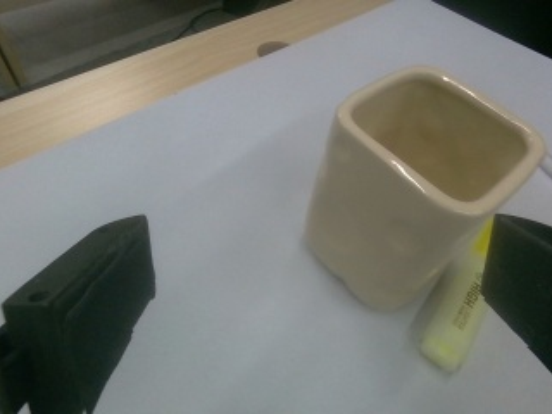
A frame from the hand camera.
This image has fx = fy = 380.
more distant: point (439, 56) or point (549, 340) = point (439, 56)
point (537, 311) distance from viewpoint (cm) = 8
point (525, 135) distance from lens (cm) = 18
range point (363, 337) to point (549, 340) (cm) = 15
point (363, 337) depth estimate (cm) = 22
